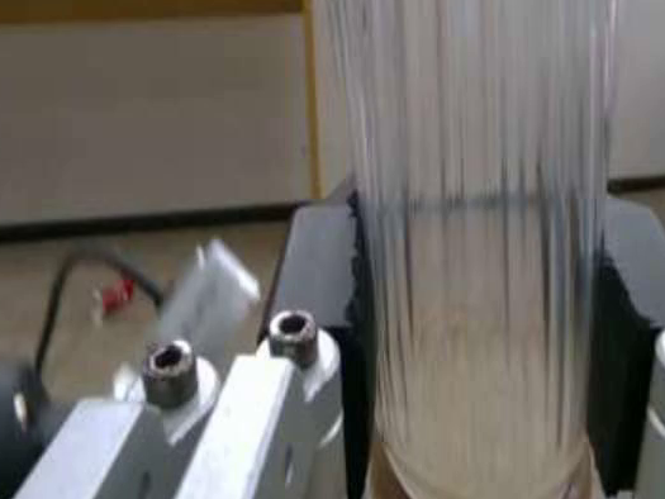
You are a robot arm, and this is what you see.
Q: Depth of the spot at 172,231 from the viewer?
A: 91.0 inches
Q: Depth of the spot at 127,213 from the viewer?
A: 91.2 inches
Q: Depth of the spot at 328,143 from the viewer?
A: 89.4 inches
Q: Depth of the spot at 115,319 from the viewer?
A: 64.3 inches
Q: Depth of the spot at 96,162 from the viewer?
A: 89.7 inches
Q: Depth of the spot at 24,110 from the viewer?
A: 88.1 inches
